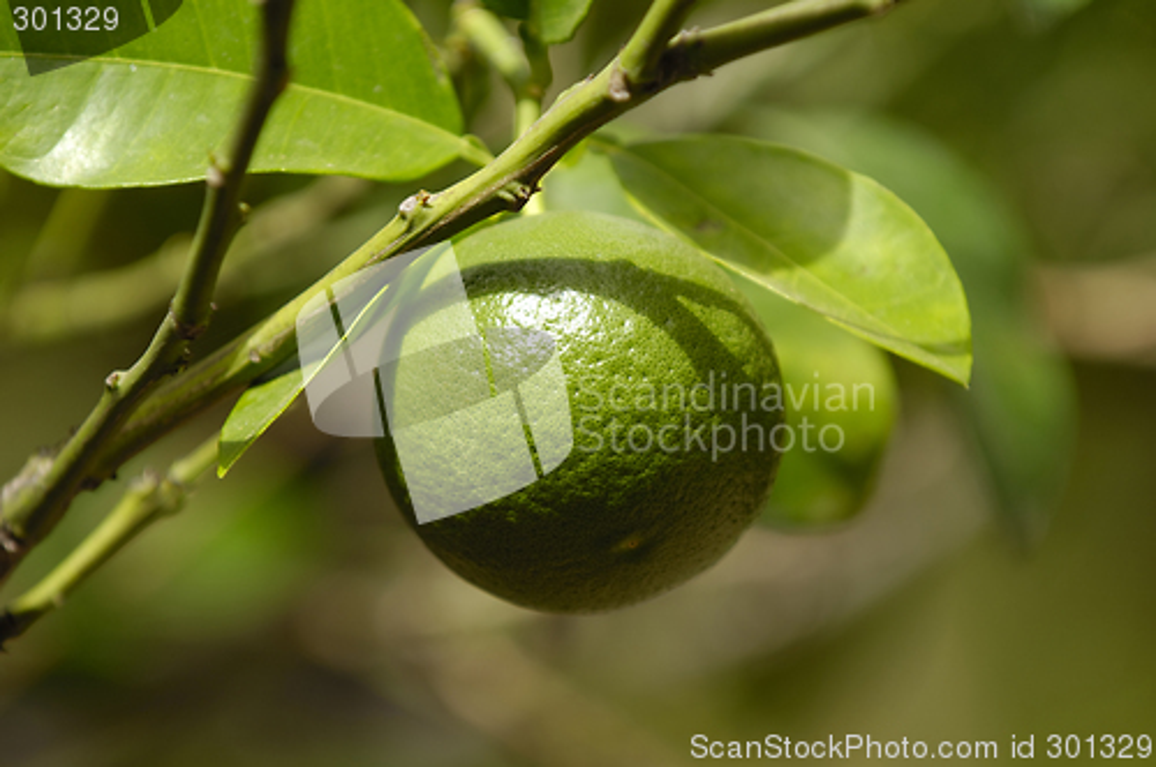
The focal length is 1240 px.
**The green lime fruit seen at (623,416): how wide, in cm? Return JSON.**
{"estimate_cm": 5.5}

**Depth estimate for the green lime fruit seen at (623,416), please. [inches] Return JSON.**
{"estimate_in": 6.7}

